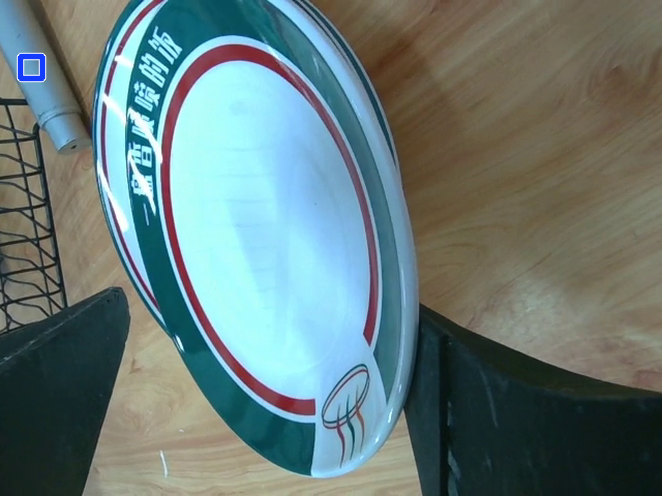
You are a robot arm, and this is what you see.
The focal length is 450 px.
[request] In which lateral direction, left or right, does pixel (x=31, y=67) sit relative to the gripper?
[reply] Left
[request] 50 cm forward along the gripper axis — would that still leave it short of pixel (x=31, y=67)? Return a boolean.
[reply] False
